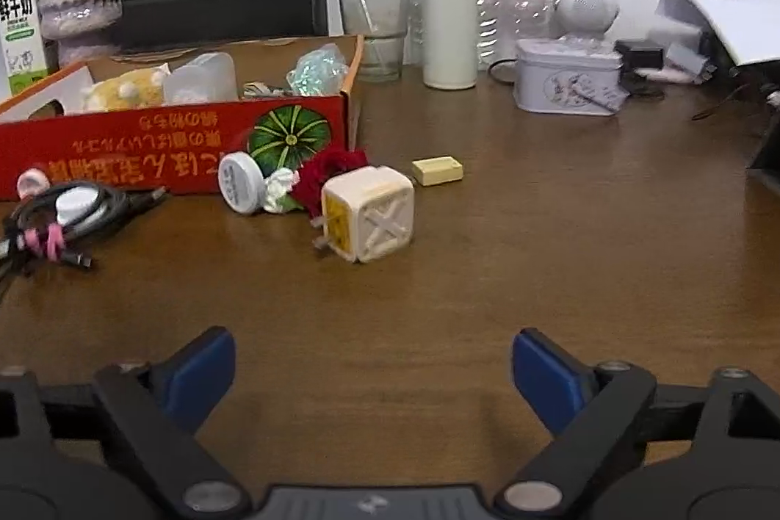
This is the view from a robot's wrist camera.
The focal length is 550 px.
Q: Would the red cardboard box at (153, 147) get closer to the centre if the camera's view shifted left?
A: yes
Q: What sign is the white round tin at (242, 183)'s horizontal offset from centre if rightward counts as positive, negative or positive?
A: negative
